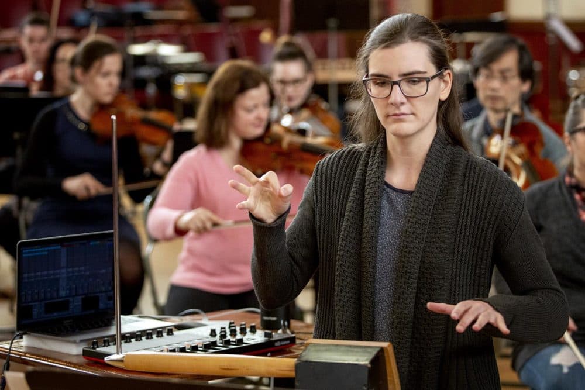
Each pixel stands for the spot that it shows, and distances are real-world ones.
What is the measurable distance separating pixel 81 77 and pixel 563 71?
10043 mm

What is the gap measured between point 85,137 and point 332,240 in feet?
12.1

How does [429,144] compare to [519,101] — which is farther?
[519,101]

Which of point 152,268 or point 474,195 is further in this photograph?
point 152,268

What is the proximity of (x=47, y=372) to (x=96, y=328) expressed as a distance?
1405 mm

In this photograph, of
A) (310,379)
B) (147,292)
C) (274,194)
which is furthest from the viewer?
(147,292)

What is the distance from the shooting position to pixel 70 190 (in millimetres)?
6785

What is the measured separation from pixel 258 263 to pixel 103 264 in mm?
788

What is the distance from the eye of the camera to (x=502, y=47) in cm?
680

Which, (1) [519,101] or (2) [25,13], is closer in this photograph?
(1) [519,101]

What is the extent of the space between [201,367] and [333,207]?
83cm

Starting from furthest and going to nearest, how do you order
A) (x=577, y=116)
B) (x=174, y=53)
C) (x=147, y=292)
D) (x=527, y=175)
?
(x=174, y=53) > (x=147, y=292) > (x=527, y=175) > (x=577, y=116)

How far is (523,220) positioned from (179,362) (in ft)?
2.68

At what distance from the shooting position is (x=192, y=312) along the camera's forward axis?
18.1 ft

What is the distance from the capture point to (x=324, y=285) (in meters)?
3.49

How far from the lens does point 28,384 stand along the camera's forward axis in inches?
102

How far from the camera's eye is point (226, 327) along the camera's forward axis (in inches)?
155

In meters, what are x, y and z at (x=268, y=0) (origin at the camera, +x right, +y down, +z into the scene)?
(-0.26, -2.08, 19.06)

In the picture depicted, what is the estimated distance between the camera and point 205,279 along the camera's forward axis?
18.9 feet

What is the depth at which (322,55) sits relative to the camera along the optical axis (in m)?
16.9

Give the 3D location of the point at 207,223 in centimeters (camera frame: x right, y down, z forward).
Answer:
(-26, 9, 542)

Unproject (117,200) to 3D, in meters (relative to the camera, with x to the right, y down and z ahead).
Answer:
(-0.34, 0.01, 3.50)

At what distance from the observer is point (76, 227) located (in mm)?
6832
